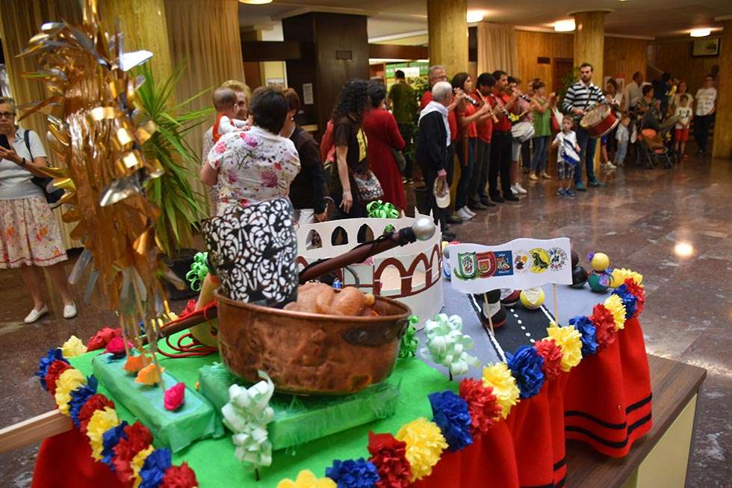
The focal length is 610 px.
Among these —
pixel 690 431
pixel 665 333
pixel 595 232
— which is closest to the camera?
pixel 690 431

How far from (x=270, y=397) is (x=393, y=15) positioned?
927 centimetres

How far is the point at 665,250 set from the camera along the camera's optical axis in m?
4.96

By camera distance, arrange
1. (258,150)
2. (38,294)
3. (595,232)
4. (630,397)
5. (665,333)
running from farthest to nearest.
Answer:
(595,232) → (38,294) → (665,333) → (630,397) → (258,150)

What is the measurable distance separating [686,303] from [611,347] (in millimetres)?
2363

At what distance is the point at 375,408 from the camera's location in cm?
129

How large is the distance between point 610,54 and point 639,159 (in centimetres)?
559

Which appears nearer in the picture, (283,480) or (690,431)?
(283,480)

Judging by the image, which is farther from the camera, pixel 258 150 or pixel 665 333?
pixel 665 333

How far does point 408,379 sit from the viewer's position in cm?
151

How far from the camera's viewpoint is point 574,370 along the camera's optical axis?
6.12ft

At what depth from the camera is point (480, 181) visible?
7.11m

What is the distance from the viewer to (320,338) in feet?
3.68

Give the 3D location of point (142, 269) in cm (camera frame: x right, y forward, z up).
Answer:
(-40, 110, -5)

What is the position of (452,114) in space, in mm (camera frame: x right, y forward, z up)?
(819, 5801, 1227)

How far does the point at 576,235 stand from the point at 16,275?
16.2 ft

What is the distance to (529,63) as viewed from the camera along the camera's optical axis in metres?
12.6

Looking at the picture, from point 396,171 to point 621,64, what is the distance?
12.8 metres

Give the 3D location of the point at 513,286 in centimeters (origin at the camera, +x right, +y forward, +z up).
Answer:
(42, 172, -12)

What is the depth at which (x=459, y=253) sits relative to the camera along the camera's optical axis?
1.70 m

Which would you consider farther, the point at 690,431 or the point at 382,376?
the point at 690,431

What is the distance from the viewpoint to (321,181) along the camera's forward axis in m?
3.42

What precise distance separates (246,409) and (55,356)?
828mm
